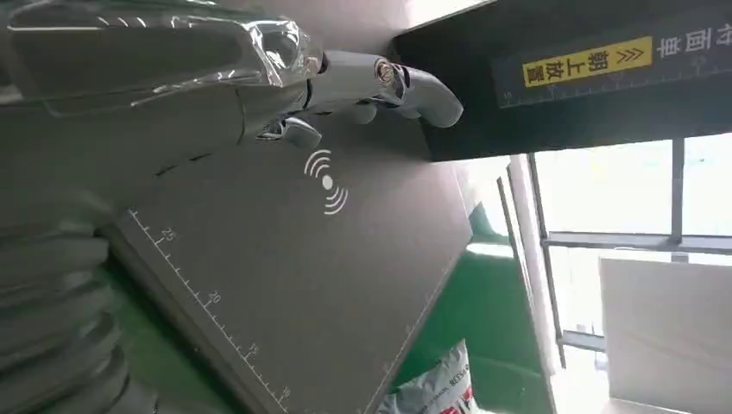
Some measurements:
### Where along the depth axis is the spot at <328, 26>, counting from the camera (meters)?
Approximately 0.321 m.

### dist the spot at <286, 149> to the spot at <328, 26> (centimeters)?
Approximately 12.2 cm.

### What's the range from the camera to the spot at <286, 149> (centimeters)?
It's roughly 28.3 cm from the lens.

